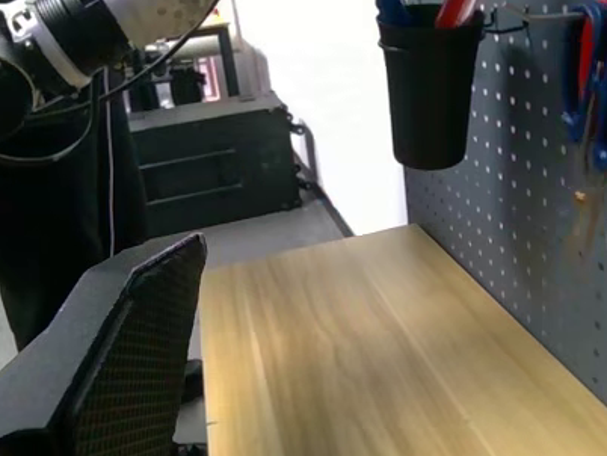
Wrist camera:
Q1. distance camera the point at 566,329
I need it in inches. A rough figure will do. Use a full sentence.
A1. Relative to the camera, the point at 566,329 sits at a depth of 18 inches.

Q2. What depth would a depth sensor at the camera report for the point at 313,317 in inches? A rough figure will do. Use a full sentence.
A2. The estimated depth of the point at 313,317 from the camera is 24 inches.

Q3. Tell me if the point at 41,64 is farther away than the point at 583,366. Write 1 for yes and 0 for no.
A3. 0

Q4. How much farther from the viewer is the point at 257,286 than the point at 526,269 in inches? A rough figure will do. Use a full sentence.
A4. With the point at 526,269 set to zero depth, the point at 257,286 sits at 8 inches.

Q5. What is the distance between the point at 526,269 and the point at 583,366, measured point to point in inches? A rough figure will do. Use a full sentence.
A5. The segment joining the point at 526,269 and the point at 583,366 has a length of 4 inches.

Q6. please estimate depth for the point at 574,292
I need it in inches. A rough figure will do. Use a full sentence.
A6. As far as I can tell, the point at 574,292 is 17 inches from the camera.

